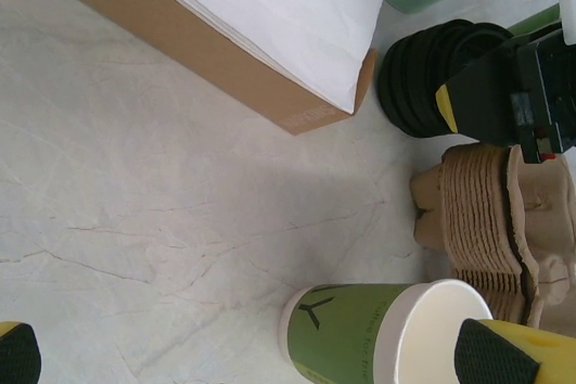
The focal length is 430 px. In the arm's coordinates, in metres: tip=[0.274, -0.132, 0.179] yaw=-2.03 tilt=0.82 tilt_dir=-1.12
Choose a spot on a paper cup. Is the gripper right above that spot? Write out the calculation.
Paper cup: pixel (375, 344)
Going straight down, the gripper lands at: (79, 291)
Offset right in the image ≈ 0.118 m
Offset up in the image ≈ -0.025 m
Image right, in the arm's axes = (cos(yaw), sin(yaw)) = (cos(-2.03), sin(-2.03)) = (-0.443, -0.896)
Image up, in the arm's axes = (-sin(yaw), cos(yaw)) = (0.896, -0.443)
Move = offset right × image right + offset up × image up = 0.118 × (-0.443, -0.896) + (-0.025) × (0.896, -0.443) = (-0.075, -0.095) m
Goal = tip + move = (0.274, -0.132) + (-0.075, -0.095) = (0.199, -0.227) m
Length of the move = √((-0.075)² + (-0.095)²) = 0.121 m
Lined up (within 0.02 m)? 0.121 ≥ 0.02, so no
